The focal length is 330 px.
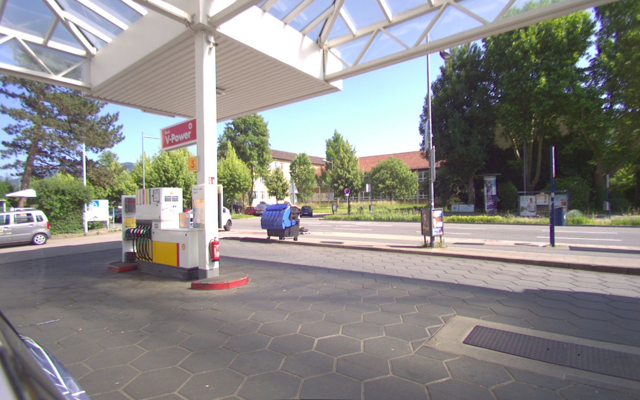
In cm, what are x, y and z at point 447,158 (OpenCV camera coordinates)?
(1547, -465, 3892)

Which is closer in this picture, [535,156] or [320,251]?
[320,251]

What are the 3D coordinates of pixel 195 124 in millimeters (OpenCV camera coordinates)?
(-2469, -1483, 6866)

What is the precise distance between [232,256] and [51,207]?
14311 mm

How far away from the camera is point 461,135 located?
36052 millimetres

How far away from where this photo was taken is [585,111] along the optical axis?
1182 inches

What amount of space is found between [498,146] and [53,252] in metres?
46.5

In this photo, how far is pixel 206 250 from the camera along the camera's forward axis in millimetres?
6497

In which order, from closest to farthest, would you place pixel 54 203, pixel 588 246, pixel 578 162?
pixel 588 246, pixel 54 203, pixel 578 162

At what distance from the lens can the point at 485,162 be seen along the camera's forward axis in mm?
43905

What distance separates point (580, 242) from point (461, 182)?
3460 cm

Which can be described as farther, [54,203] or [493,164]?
[493,164]

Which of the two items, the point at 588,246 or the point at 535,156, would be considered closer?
the point at 588,246

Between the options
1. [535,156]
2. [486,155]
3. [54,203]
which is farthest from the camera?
[535,156]

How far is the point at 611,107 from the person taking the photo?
97.5ft

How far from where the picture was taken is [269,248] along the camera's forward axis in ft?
38.9

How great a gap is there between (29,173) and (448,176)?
44.2m

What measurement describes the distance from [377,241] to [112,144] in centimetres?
2439

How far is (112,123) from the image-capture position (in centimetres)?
2720

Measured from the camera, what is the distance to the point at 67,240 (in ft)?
59.3

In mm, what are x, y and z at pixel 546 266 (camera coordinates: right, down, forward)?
(5247, 1493, 7534)

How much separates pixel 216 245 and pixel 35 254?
10595 millimetres

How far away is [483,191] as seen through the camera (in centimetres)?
4321
